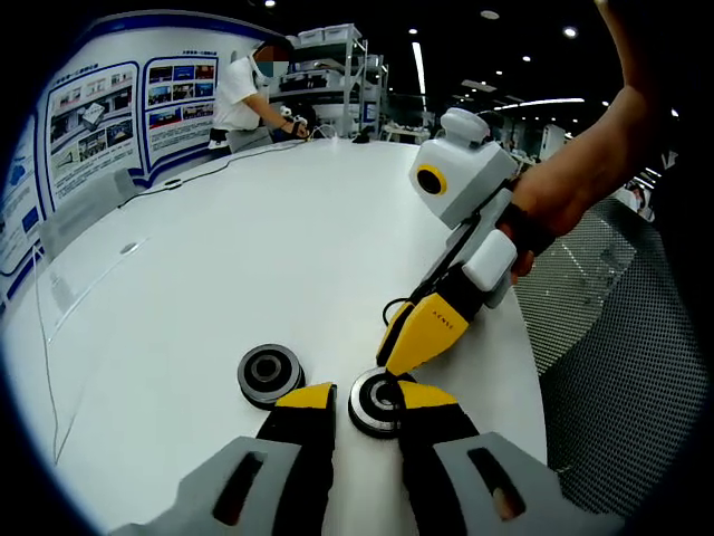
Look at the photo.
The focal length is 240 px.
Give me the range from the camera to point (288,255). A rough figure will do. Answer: 26 cm.
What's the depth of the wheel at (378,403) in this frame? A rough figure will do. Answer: 11 cm.
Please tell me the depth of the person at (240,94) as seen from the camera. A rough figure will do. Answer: 95 cm.
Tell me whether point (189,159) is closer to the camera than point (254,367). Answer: No.
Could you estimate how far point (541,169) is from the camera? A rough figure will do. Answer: 13 cm.
